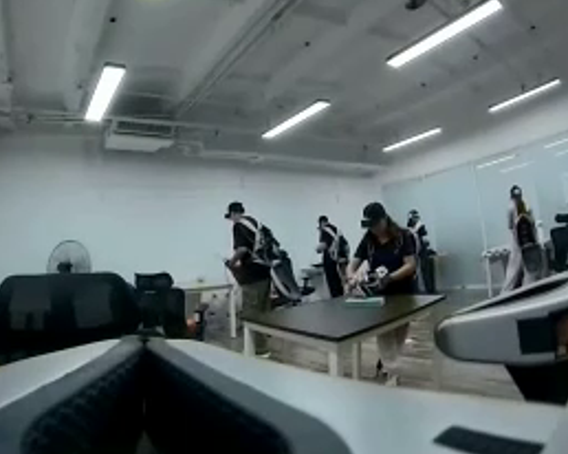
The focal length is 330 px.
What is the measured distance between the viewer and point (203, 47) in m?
3.200

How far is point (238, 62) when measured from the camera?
3459 mm

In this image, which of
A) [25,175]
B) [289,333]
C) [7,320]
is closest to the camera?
[7,320]

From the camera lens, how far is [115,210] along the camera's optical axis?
410.0cm

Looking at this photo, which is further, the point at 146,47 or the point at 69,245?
the point at 69,245

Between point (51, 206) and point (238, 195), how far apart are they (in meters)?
2.940

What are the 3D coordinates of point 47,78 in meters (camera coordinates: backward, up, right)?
(-2.655, 1.603, -2.396)

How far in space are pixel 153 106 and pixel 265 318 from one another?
332.6 centimetres

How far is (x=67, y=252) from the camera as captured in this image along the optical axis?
11.584ft

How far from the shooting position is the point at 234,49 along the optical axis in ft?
10.577

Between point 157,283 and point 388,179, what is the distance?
5.897 metres

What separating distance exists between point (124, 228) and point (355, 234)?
15.328 feet

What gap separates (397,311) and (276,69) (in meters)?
3.350

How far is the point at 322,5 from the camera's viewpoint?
10.278 ft

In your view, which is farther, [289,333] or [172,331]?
[172,331]

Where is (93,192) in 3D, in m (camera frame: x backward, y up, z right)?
(-3.913, 0.423, -2.490)

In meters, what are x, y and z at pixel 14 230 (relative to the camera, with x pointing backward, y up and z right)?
(-3.183, -0.145, -3.249)

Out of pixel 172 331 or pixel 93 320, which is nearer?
pixel 93 320

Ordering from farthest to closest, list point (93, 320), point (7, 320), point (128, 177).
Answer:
point (128, 177) → point (93, 320) → point (7, 320)

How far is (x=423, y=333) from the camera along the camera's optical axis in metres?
3.979

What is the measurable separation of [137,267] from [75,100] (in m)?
2.405

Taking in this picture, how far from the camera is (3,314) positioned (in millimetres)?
517

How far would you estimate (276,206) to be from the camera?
591.7 centimetres
